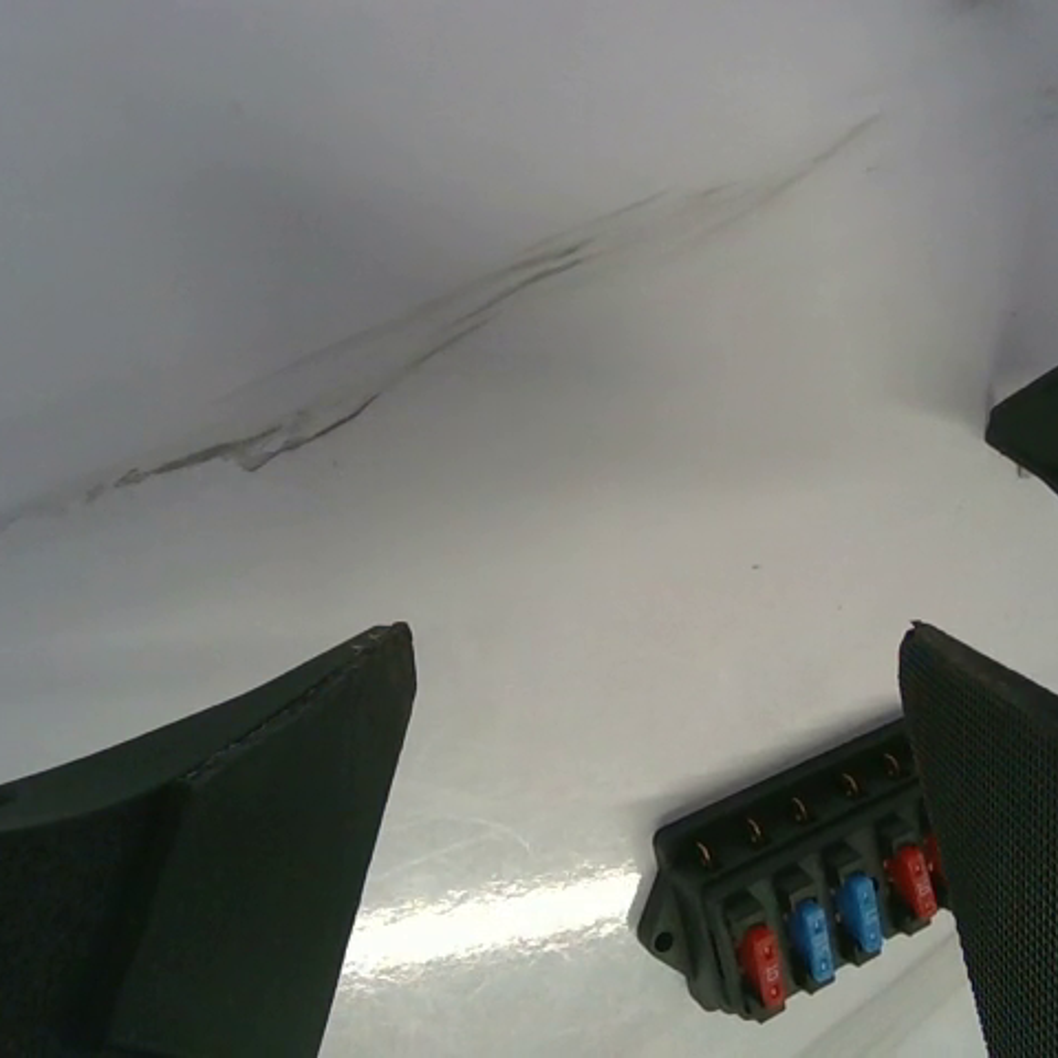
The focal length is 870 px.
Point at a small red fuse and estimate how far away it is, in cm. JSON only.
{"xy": [759, 957], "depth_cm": 20.4}
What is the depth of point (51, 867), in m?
0.063
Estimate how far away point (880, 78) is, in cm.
24.8
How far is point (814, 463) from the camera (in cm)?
24.6
